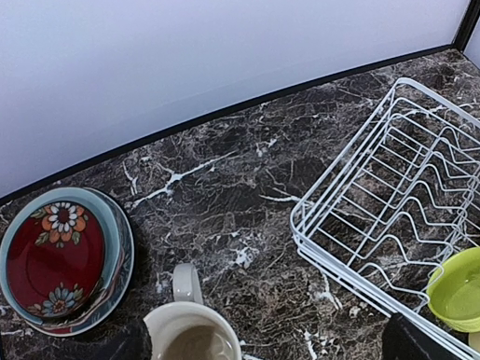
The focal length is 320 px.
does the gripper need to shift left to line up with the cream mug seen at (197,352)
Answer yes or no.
Yes.

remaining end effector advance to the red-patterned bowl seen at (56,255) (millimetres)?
Around 204 millimetres.

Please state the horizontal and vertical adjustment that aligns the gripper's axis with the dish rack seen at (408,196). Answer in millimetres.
222 millimetres to the right, 137 millimetres down.

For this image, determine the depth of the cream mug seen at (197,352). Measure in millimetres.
Around 333 millimetres.

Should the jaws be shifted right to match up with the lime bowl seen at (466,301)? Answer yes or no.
Yes.

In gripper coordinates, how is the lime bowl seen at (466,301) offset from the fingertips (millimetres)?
243 millimetres to the right, 184 millimetres down, 153 millimetres forward.

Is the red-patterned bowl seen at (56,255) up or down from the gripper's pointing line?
Down.

